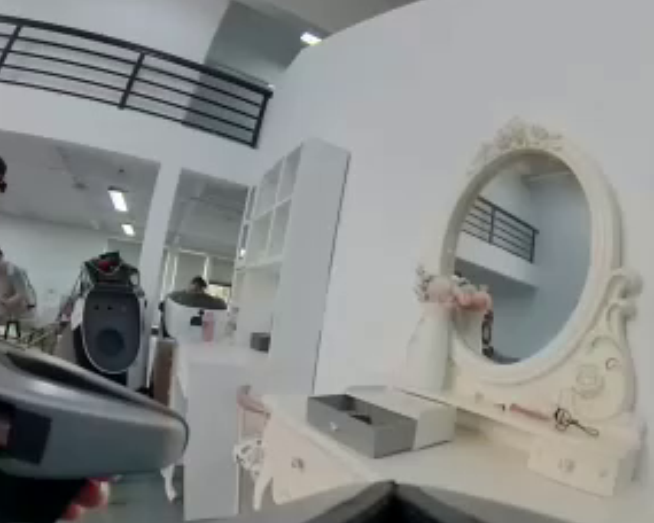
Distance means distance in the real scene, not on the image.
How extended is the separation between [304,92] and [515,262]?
255.0 cm

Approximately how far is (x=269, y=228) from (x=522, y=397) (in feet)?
5.132

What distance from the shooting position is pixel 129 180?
12.501 ft

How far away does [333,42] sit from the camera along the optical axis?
2583 millimetres

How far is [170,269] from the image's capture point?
15.062 feet

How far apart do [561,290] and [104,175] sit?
14.451 feet

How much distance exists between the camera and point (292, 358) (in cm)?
160.7

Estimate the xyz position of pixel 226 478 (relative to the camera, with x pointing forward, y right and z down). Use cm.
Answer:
(139.6, -49.7, 95.2)

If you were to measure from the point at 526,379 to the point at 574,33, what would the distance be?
959 mm

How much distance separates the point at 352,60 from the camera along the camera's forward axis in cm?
211.2

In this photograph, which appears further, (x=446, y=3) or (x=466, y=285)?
(x=446, y=3)

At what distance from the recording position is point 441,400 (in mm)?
747

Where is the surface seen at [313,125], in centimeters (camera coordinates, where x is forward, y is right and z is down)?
(242.5, -11.3, -94.8)

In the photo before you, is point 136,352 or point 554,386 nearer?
point 554,386

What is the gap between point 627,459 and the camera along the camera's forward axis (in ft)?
1.244

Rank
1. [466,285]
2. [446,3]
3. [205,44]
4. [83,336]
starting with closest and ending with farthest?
[466,285] < [446,3] < [83,336] < [205,44]

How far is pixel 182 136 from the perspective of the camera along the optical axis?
3.455 meters

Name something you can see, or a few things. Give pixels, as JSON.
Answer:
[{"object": "box", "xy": [379, 420]}]
